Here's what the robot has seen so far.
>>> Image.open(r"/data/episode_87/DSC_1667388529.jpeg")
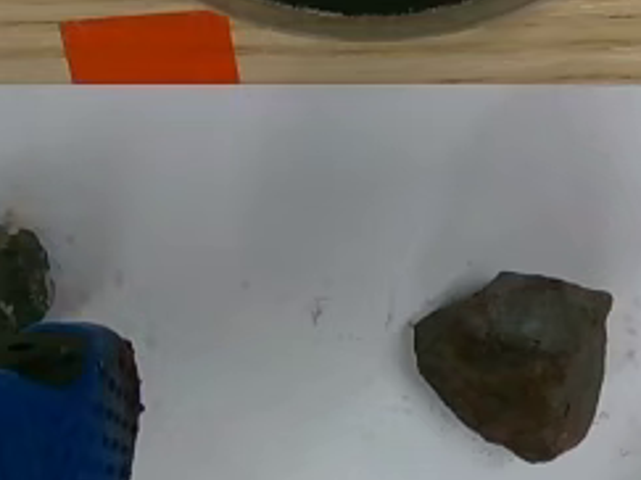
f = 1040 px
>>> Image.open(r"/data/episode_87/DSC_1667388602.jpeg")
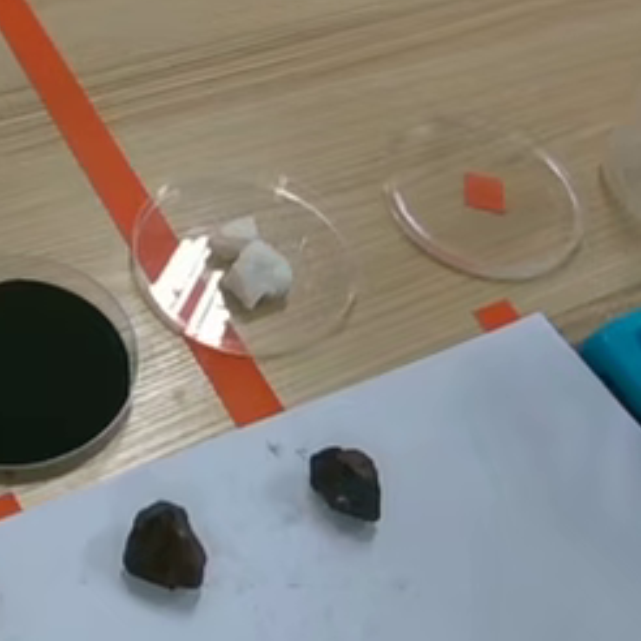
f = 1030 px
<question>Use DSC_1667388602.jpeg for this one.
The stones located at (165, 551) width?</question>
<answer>Around 0.9 in, I'd say.</answer>
